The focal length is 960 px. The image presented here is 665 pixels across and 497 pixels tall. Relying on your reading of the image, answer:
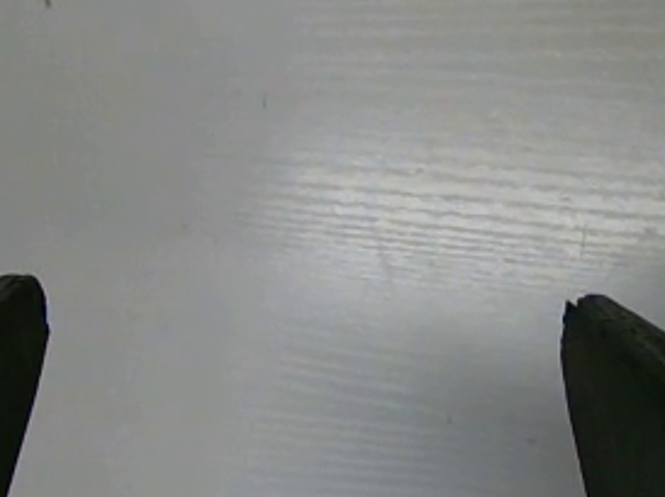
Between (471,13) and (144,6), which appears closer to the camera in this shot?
(471,13)

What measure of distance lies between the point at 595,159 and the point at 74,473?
195 millimetres

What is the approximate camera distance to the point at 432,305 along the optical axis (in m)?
0.286

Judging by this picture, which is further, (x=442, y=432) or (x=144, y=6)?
(x=144, y=6)

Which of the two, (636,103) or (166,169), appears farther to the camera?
(166,169)

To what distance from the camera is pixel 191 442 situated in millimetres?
308

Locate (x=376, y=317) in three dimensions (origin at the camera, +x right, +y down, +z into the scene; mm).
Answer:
(13, 21, 291)

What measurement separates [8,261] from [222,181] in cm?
8.5

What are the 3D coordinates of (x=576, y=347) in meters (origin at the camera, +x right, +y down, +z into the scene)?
(0.036, 0.014, 0.140)

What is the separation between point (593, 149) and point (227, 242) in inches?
4.58

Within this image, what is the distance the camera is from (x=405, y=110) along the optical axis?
0.290m

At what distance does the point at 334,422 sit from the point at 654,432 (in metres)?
0.194

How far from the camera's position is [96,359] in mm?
320

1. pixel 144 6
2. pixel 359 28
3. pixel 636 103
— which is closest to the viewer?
pixel 636 103

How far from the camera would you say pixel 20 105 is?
0.333 m

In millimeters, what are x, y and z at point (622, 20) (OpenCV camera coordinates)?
(83, -66, 271)

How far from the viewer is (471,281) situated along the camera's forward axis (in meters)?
0.282

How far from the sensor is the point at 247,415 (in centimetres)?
30.3

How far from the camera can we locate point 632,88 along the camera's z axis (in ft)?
0.885

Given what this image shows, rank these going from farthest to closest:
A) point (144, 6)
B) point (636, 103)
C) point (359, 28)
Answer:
point (144, 6)
point (359, 28)
point (636, 103)

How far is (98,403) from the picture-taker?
1.046ft

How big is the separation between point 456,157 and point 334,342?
0.221ft
